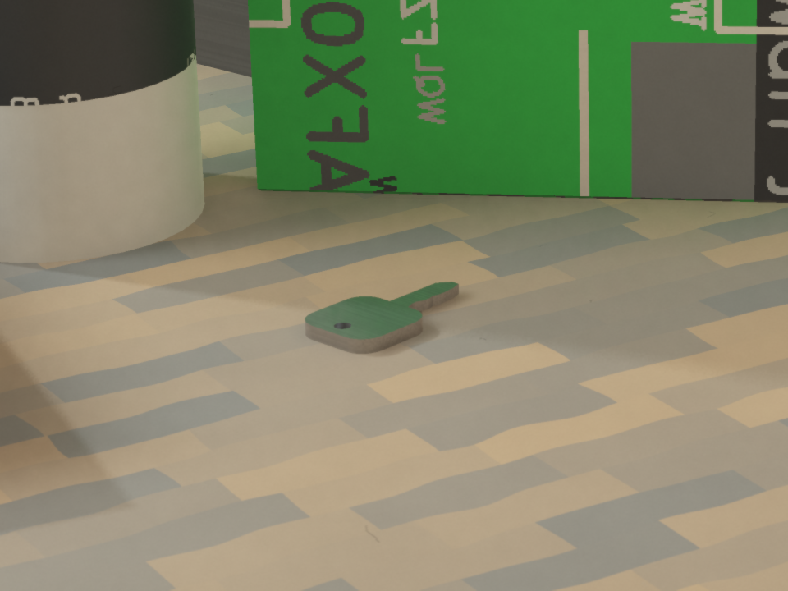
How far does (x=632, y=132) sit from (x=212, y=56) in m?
0.172

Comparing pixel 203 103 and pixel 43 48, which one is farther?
pixel 203 103

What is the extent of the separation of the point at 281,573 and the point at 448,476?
5.3cm

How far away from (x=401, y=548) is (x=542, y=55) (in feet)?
0.679

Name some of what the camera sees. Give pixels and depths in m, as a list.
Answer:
- key [375, 319]: 0.675 m

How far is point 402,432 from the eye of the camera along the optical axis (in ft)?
2.048

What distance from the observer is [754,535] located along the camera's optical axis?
1.882ft

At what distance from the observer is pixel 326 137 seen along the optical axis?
763mm

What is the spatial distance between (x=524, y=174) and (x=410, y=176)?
0.030m

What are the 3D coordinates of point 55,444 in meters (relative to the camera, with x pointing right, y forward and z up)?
(-0.071, 0.624, -0.031)

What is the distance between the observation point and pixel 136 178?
0.728 metres

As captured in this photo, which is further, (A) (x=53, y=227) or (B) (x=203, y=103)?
(B) (x=203, y=103)

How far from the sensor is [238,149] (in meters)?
0.804

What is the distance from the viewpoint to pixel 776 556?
0.565 metres

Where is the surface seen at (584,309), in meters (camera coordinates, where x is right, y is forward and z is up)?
(0.044, 0.686, -0.003)

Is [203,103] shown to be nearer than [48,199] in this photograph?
No

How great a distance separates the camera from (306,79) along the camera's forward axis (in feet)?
2.487

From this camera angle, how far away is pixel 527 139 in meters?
0.754
